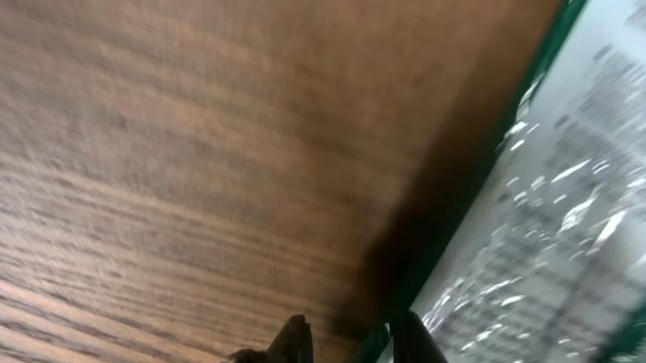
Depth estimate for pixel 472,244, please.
100 mm

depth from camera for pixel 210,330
107 mm

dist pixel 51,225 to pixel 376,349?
78 mm

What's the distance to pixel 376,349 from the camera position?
109 mm

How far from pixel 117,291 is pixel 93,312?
8 mm

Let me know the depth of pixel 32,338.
106 mm

